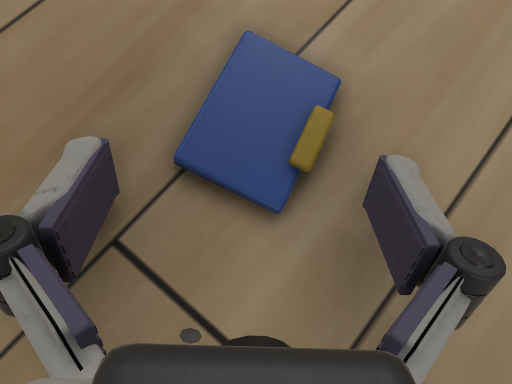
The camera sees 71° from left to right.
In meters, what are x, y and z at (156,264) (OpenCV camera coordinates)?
(-0.039, 0.029, 0.141)

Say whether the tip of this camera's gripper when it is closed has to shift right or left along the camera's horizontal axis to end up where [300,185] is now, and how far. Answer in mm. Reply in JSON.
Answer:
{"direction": "right", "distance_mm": 23}

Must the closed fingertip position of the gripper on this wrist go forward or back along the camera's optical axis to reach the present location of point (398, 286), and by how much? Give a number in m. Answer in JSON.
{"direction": "back", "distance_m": 0.024}

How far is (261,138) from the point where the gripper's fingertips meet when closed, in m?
0.022

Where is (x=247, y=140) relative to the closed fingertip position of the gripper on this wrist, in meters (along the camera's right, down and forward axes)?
(0.001, -0.014, 0.013)

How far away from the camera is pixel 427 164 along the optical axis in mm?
165

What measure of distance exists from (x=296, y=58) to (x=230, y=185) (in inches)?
2.61

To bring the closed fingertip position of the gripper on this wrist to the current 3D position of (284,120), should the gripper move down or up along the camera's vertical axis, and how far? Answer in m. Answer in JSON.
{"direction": "up", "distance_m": 0.023}

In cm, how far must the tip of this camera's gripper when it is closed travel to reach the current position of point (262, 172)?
1.3

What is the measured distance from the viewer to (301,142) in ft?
0.488

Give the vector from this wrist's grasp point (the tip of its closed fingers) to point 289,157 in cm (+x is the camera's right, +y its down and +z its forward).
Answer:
(1.8, -0.7, 1.5)

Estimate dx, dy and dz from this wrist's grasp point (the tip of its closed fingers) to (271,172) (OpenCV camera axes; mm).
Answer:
(11, -1, 12)

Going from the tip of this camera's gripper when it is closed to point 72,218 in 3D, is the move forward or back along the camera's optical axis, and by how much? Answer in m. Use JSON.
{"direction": "back", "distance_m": 0.035}

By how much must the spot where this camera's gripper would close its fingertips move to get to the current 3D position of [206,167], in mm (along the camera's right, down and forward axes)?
(-16, -2, 8)

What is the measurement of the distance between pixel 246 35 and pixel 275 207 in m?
0.078

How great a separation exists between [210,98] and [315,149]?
49 millimetres

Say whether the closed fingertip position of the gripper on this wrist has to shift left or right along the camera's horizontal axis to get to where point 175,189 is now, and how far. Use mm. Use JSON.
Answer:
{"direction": "left", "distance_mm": 29}

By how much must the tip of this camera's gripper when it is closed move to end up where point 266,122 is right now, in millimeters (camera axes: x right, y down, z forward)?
(9, -22, 16)

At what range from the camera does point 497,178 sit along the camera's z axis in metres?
0.167

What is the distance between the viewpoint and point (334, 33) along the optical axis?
0.175 m
